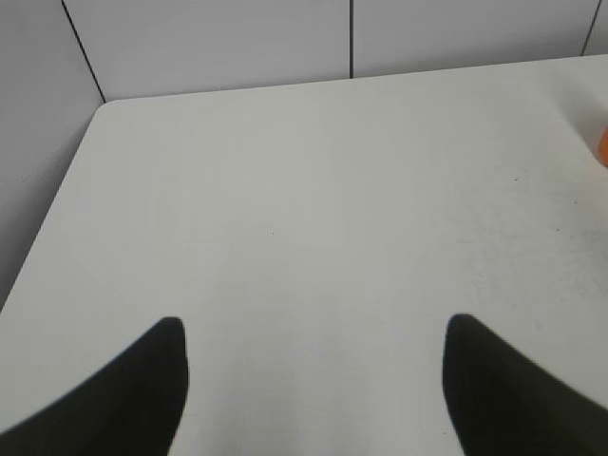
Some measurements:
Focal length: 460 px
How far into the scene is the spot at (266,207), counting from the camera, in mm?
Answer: 473mm.
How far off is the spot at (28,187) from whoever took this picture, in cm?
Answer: 49.7cm.
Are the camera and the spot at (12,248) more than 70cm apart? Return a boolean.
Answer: False
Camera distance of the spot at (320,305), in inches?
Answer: 15.1in.
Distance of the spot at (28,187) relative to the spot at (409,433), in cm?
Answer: 44.3cm.
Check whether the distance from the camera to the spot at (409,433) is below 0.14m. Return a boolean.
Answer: False
